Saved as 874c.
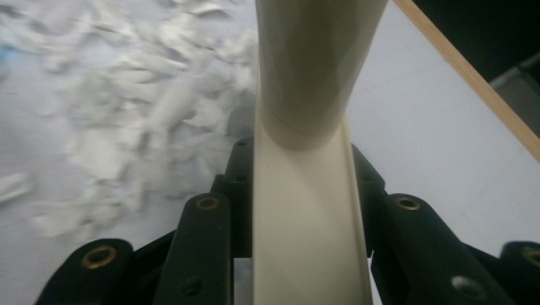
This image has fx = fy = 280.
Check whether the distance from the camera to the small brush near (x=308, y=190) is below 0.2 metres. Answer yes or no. Yes
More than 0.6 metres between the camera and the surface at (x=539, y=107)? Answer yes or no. Yes
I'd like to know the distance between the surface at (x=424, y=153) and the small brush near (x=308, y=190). 0.179 metres
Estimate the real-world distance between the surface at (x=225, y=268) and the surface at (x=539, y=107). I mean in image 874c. 1.638 metres
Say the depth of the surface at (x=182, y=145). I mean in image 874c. 0.147 metres
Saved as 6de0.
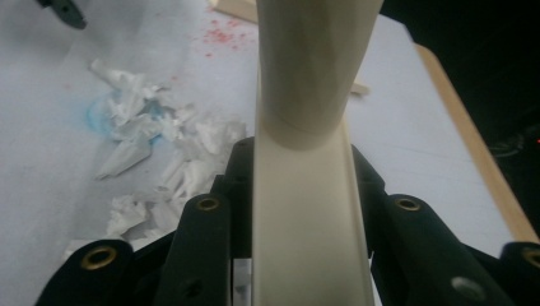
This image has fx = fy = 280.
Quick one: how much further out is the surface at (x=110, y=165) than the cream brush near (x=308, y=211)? 0.089 metres
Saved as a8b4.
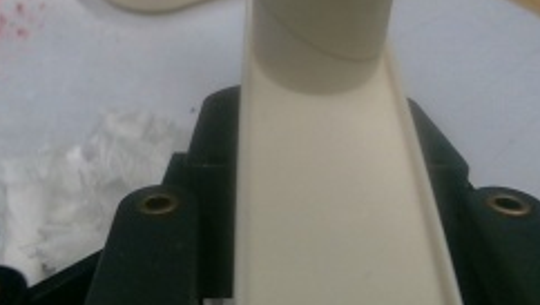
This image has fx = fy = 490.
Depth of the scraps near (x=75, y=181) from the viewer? 0.186 metres
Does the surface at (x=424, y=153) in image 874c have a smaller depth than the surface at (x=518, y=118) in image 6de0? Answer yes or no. Yes
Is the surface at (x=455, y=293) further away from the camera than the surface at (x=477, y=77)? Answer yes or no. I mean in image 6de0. No
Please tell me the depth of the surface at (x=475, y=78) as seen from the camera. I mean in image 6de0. 1.155 metres
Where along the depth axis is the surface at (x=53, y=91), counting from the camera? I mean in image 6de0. 0.174 metres
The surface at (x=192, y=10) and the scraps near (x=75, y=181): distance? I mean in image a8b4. 0.137 metres
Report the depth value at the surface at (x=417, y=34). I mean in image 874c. 0.314 metres
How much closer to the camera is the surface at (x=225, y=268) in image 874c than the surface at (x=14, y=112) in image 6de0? 0.105 metres
